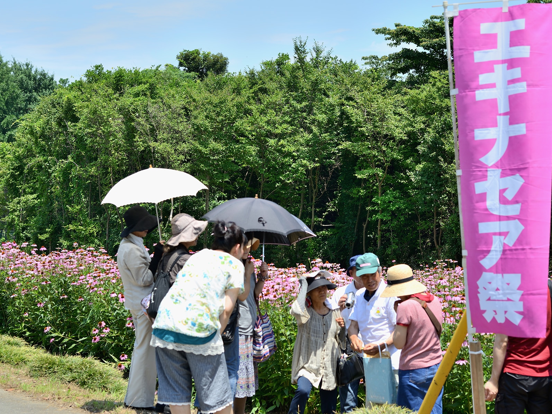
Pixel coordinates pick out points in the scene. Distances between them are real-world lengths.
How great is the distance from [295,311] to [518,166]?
2.26 m

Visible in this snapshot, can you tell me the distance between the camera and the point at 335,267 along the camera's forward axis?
29.6ft

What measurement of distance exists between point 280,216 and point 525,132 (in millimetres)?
2370

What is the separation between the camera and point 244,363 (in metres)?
4.34

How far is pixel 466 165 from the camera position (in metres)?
2.85

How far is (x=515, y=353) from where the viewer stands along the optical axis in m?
3.11

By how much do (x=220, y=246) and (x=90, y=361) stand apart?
11.1 ft

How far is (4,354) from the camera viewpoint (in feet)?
21.5

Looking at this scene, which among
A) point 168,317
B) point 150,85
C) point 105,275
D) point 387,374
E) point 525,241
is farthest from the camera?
point 150,85

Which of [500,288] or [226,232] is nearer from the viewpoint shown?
[500,288]

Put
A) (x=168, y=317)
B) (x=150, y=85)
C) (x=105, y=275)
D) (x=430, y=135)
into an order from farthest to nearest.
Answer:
(x=150, y=85)
(x=430, y=135)
(x=105, y=275)
(x=168, y=317)

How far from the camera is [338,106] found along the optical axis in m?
21.6

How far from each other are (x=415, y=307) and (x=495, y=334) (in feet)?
2.29

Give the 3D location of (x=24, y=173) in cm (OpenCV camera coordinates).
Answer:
(-1373, -186, 2921)

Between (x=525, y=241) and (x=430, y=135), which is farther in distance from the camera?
(x=430, y=135)

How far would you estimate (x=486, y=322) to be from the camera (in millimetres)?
2810

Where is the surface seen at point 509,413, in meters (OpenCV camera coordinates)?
(1.35, 1.20, 3.12)

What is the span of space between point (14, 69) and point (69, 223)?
29.2 m

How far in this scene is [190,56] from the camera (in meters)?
44.8

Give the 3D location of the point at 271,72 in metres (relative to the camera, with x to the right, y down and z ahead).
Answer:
(-0.26, -7.58, 30.19)

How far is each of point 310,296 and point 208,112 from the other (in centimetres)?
1868

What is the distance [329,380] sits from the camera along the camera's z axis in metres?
4.35
